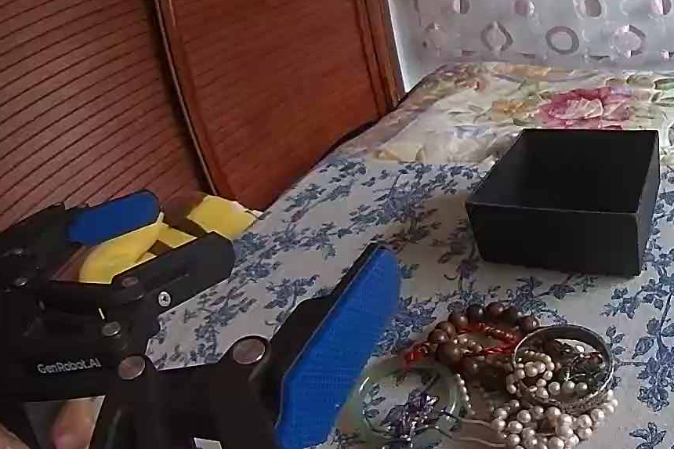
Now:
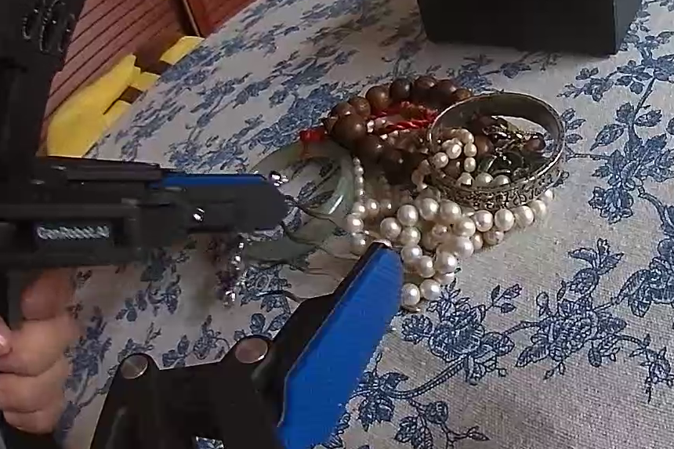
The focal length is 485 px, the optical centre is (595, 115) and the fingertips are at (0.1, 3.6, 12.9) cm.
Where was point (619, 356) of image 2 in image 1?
out of view
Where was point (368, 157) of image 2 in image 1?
[467, 373]
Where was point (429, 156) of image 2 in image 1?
[515, 371]
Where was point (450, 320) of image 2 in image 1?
out of view
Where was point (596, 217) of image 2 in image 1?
[644, 408]
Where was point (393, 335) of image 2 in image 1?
out of view
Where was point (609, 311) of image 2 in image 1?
out of view
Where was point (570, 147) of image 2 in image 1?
[618, 358]
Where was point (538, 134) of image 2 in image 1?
[595, 353]
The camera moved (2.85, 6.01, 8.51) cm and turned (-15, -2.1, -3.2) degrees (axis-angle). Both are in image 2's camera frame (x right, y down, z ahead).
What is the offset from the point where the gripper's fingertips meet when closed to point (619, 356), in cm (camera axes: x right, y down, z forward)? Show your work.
In image 1: out of view, so can't triangulate
Estimated depth: about 13.5 cm
Right of the camera: about 0.7 cm
Down from the camera: about 7.4 cm
From the fingertips = (right, down, depth) - fingertips = (0.7, 7.4, 13.5) - (0.1, 3.6, 12.9) = (0.6, 3.8, 0.6) cm
Between the fingers? no
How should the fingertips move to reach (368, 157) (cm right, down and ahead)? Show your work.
In image 1: (467, 373)
Lens distortion: large, but it has little effect on this depth
With the camera's turn undone = (467, 373) rotated by (15, 2.1, 3.2) degrees = (487, 220)
Shift in x = 487 - 368 = 119 px
Pixels from centre = 487 - 595 = -108 px
Depth = (focal length * move right - pixels from centre * move ahead) / shift = (485 * 2.85 - (-108) * 8.51) / 119 = (1382.25 - (-919.08)) / 119 = 2301.33 / 119 = 19.3 cm
Right of the camera: about -9.8 cm
Down from the camera: about 1.8 cm
From the fingertips = (right, down, depth) - fingertips = (-9.8, 1.8, 19.3) - (0.1, 3.6, 12.9) = (-9.9, -1.8, 6.4) cm
Between the fingers? no
